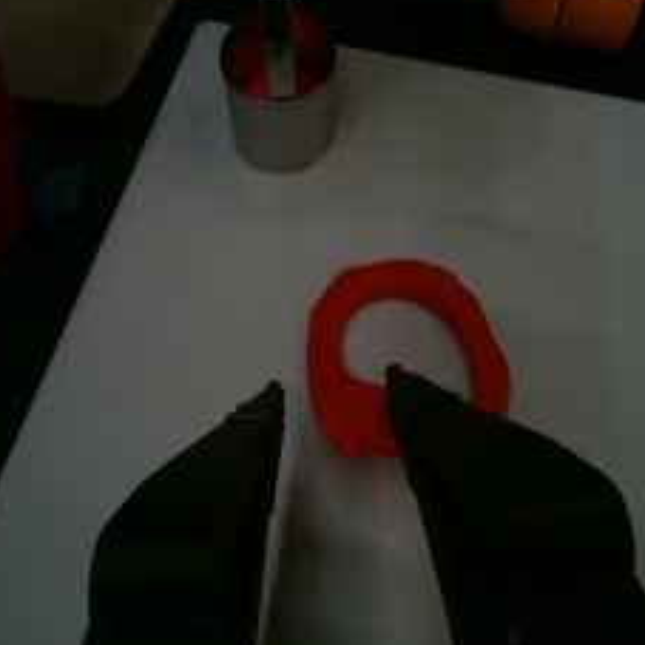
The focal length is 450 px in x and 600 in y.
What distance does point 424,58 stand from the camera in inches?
10.81

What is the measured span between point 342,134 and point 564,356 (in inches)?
5.53

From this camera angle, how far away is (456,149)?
241 mm

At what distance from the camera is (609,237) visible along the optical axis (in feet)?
0.712

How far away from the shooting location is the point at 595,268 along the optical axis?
20.9 centimetres

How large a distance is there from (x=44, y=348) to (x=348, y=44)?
0.709ft

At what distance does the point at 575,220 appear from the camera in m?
0.221

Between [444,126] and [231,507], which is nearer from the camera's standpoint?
[231,507]

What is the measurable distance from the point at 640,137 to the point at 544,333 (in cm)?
12.5

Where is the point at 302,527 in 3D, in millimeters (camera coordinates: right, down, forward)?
(-7, 56, 162)

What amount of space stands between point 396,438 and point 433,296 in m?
0.067

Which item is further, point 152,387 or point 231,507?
point 152,387

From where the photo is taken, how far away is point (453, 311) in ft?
0.617

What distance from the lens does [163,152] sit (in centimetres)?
24.2

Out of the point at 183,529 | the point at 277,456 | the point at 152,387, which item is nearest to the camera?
the point at 183,529

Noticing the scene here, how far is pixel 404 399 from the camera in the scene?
0.416 ft

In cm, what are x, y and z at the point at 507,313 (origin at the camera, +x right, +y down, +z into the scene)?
(8.3, -0.3, 19.9)

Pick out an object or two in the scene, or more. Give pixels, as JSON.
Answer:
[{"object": "dough ring", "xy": [410, 282]}]
